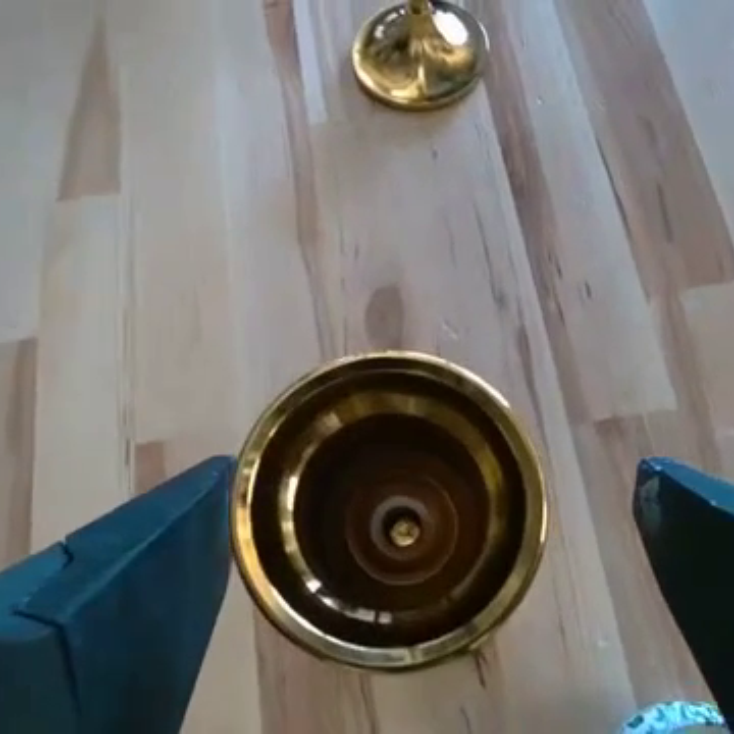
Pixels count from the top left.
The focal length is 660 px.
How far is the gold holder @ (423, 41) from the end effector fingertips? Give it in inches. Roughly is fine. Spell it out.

eleven inches

